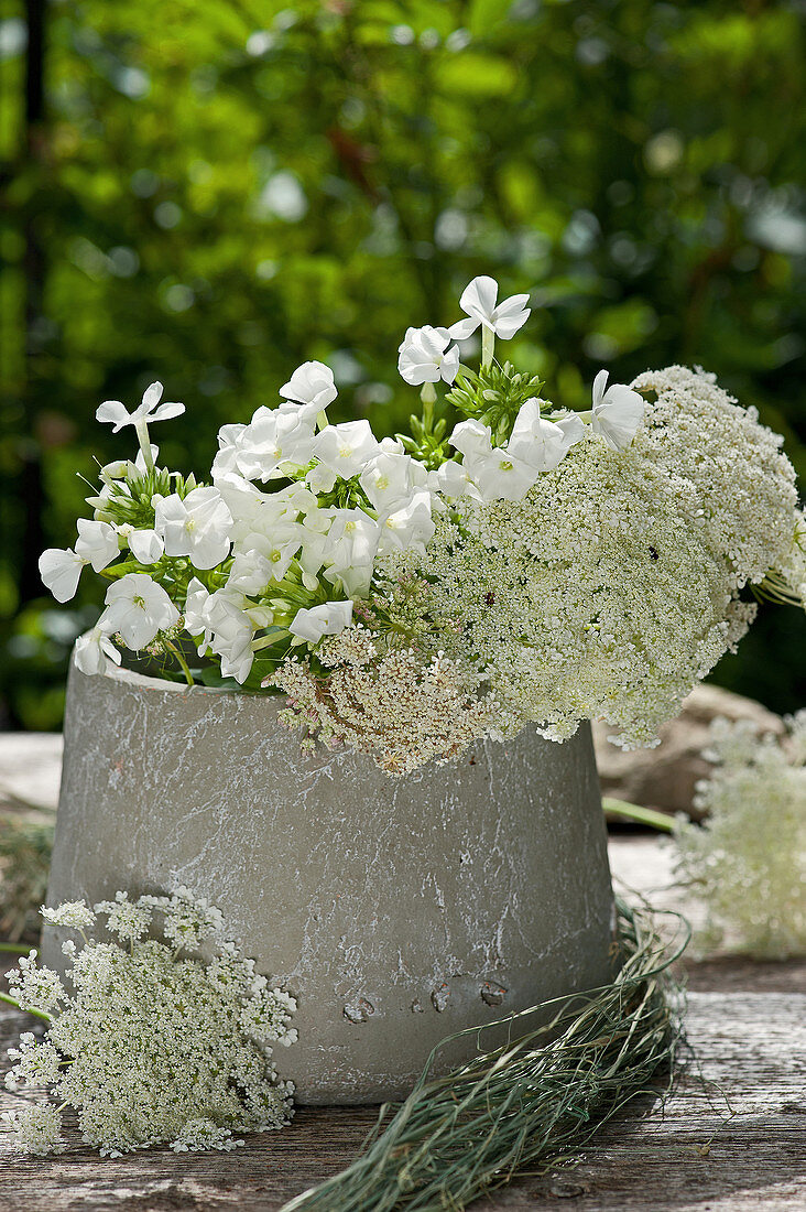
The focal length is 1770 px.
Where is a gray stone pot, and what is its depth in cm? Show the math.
Location: (345, 870)
Endpoints: (63, 774), (611, 962)
Size in pixels = √((611 − 63)² + (962 − 774)²) = 579 px
True size ≈ 18.4 cm
Depth = focal length × true size ÷ size in pixels = 1770 × 18.4 ÷ 579 = 56.2 cm
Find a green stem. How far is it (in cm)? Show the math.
Location: (639, 813)
Endpoints: (601, 801), (673, 825)
Size in pixels = √((673 − 601)² + (825 − 801)²) = 76 px
True size ≈ 3.4 cm
Depth = focal length × true size ÷ size in pixels = 1770 × 3.4 ÷ 76 = 79.2 cm
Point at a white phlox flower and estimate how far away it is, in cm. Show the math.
Location: (221, 628)
Endpoints: (193, 580), (248, 677)
Size in pixels = √((248 − 193)² + (677 − 580)²) = 112 px
True size ≈ 3.3 cm
Depth = focal length × true size ÷ size in pixels = 1770 × 3.3 ÷ 112 = 52.2 cm
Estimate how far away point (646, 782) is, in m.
0.908
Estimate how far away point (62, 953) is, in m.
0.596
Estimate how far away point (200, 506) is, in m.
0.523
